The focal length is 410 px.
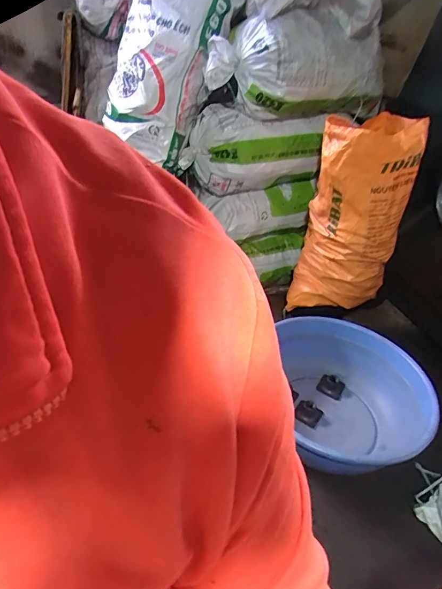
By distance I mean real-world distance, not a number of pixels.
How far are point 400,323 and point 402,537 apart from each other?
1.106 meters

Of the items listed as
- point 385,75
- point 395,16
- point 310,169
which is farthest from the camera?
point 395,16

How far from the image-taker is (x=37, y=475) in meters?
0.140

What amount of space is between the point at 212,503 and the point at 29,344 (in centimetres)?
10.5

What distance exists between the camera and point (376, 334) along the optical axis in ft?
5.382

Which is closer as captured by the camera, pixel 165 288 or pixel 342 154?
pixel 165 288

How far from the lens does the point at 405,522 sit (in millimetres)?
1308

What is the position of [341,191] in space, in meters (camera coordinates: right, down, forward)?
(0.431, -0.369, 1.491)

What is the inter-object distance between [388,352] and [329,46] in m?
1.180

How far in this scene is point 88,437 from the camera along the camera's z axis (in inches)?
5.70

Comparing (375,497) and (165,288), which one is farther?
(375,497)

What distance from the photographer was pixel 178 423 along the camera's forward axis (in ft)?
0.506

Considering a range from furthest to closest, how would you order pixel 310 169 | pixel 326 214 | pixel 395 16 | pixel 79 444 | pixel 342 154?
pixel 395 16
pixel 310 169
pixel 326 214
pixel 342 154
pixel 79 444

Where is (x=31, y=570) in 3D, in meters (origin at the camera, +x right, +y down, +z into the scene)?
(-0.064, 0.093, 0.139)

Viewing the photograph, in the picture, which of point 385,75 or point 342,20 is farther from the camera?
point 385,75

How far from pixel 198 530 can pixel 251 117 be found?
5.334 ft

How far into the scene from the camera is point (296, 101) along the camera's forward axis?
5.095 feet

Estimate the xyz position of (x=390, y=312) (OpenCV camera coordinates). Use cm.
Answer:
(90.0, 9.7, 220.4)

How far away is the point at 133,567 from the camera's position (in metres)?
0.152

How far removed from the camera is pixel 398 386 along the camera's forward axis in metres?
1.500

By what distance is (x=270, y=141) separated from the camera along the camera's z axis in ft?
5.505

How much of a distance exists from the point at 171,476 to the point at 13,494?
0.054 m

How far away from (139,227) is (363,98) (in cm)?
201.9
